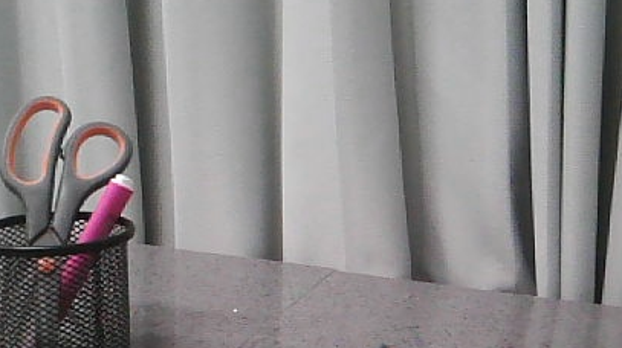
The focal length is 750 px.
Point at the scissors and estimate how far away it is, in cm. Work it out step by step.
Position in the image: (46, 226)
Endpoints: (7, 133), (88, 196)
Size in pixels = sqrt((88 - 7)^2 + (196 - 133)^2) = 103 px
True size: about 6.8 cm
Depth = focal length * true size / size in pixels = 750 * 6.8 / 103 = 49.5 cm
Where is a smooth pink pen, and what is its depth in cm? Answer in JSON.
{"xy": [118, 193], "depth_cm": 46.6}
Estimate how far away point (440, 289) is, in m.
0.667
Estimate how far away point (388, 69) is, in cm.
68.4
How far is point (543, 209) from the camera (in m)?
0.673
